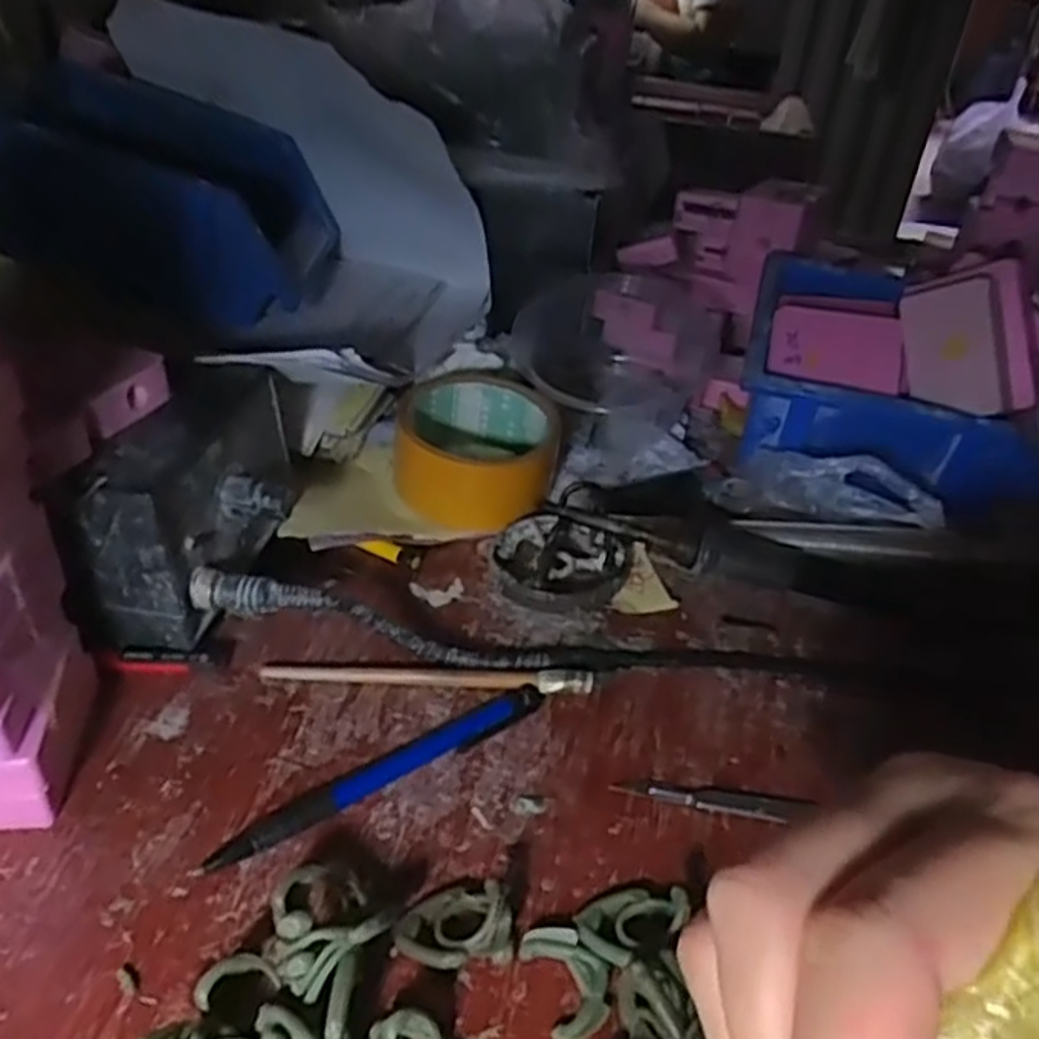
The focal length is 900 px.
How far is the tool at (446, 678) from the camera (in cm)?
38.7
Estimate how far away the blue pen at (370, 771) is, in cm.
34.5
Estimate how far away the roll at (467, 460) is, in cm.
48.9
